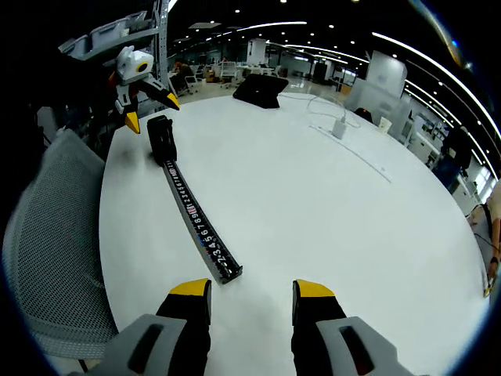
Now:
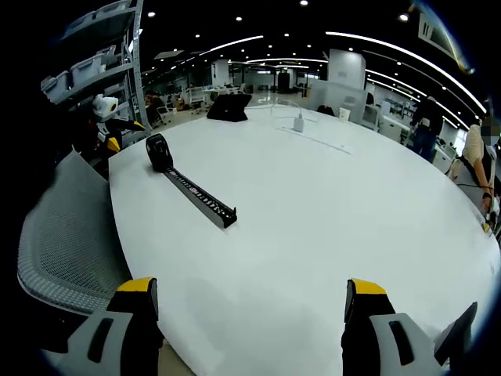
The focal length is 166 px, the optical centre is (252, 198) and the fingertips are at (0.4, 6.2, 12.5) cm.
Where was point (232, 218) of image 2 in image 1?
[232, 270]
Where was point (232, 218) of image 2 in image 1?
[232, 270]
